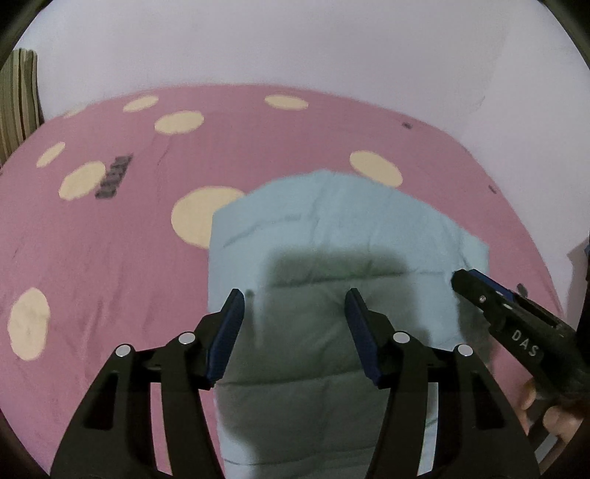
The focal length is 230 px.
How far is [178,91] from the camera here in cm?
44.2

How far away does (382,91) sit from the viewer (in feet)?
1.829

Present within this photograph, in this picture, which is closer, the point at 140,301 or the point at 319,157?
the point at 140,301

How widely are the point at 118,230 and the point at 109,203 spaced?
53mm

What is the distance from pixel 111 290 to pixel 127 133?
318mm

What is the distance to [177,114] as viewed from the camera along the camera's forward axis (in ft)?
1.166

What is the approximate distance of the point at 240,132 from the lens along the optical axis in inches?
13.26

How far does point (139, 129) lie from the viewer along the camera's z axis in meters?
0.311

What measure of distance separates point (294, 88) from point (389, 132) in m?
0.290

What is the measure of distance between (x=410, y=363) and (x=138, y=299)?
208mm

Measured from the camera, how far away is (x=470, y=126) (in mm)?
628

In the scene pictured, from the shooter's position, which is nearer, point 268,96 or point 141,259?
point 141,259

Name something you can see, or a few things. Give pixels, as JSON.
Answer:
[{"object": "white wall", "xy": [295, 44]}, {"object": "light blue quilted garment", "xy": [332, 228]}]

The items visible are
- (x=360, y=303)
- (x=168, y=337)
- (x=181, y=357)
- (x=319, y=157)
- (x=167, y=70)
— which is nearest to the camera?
(x=181, y=357)

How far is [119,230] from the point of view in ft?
0.639

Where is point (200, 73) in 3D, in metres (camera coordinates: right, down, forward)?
(-0.275, -0.468, 0.466)

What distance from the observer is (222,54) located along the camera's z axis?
0.435 m

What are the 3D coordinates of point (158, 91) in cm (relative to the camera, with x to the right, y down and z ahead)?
(-38.6, -41.1, 43.8)
